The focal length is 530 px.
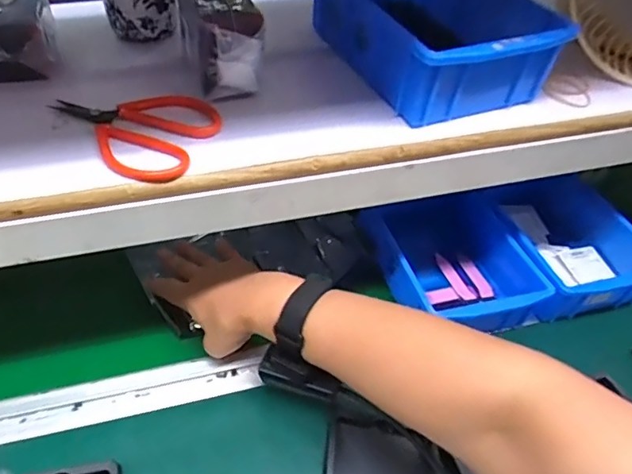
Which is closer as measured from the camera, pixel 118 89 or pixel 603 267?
pixel 118 89

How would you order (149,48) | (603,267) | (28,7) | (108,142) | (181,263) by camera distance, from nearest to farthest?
(108,142)
(28,7)
(149,48)
(181,263)
(603,267)

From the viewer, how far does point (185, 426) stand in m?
0.473

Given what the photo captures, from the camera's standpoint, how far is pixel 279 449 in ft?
1.520

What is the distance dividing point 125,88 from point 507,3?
319 mm

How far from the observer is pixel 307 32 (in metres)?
0.511

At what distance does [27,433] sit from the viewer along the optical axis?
1.450ft

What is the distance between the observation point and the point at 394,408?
0.380 metres

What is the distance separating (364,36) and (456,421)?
11.70 inches

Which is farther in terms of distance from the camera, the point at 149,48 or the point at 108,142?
the point at 149,48

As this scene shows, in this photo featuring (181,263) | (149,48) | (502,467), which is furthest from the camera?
(181,263)

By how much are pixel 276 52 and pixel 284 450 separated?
365mm

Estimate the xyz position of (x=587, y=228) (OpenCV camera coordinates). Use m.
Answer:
(0.307, -0.010, 0.642)

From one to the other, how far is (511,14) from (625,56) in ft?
0.434

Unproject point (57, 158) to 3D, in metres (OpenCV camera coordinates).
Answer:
(-0.182, -0.055, 0.357)

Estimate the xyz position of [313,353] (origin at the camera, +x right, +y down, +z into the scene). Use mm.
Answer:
(-3, 91, 418)

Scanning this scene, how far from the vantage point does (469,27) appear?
0.500 meters

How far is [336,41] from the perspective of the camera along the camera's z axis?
0.480m

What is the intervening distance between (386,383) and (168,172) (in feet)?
0.685

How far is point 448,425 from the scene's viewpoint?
352mm

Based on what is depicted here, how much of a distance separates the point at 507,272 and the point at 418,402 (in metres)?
0.288

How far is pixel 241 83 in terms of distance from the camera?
40.3 centimetres

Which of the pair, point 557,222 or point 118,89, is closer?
point 118,89
